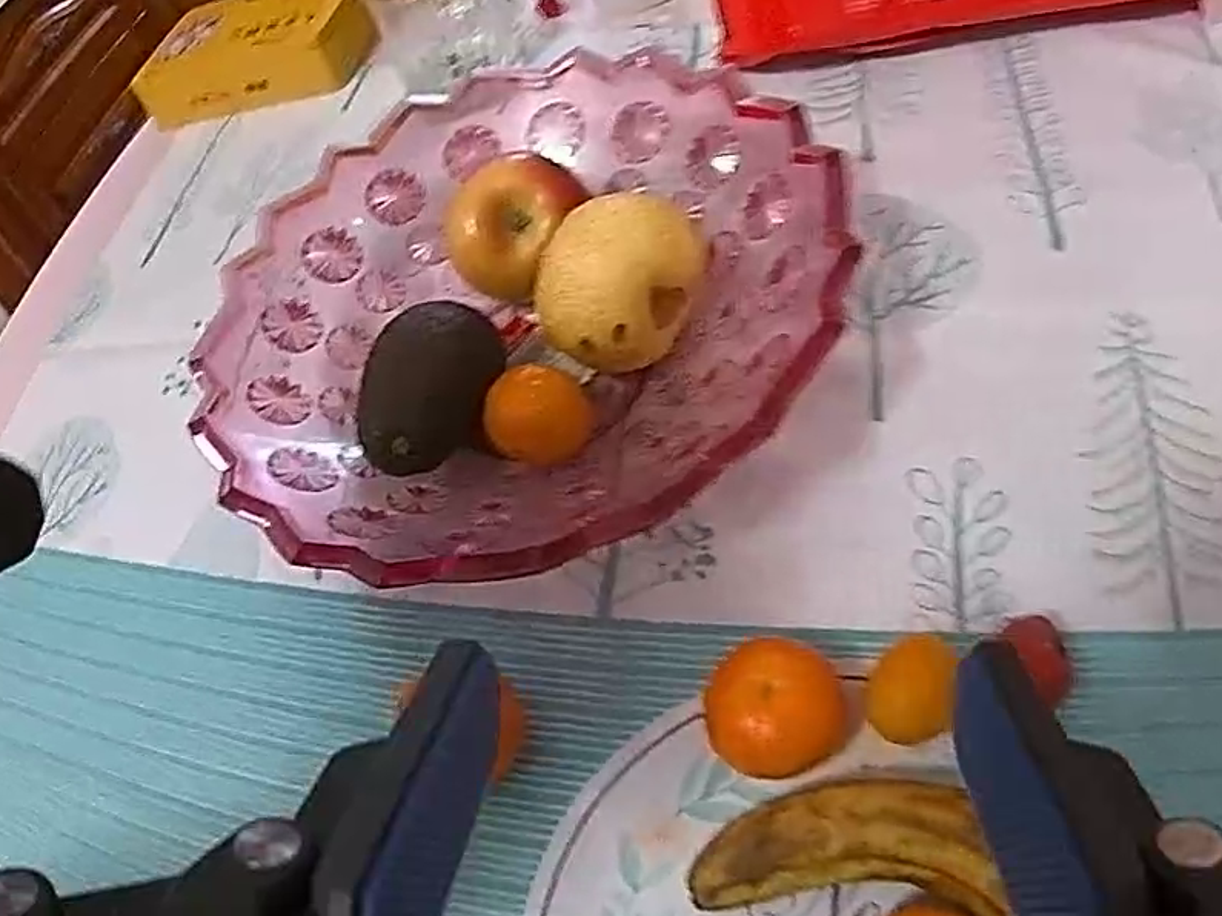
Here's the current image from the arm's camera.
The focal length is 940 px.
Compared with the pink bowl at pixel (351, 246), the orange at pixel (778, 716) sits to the right in the photo.
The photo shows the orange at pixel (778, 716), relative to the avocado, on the right.
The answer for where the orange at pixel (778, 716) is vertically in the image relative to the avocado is down.
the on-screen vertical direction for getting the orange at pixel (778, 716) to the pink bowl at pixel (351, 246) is up
